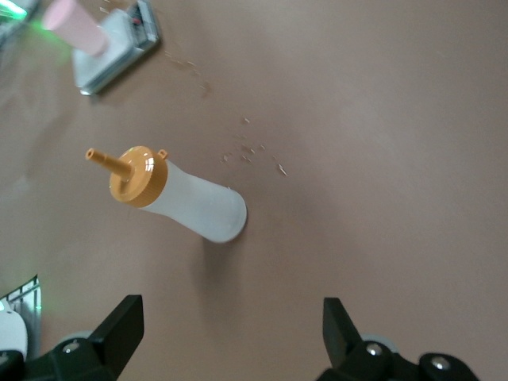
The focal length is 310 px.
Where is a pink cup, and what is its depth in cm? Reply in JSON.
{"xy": [66, 17], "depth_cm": 53.6}
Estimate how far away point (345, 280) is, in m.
0.313
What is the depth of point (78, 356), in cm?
10.1
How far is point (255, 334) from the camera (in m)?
0.337
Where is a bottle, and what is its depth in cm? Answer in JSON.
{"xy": [147, 182], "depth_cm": 25.6}
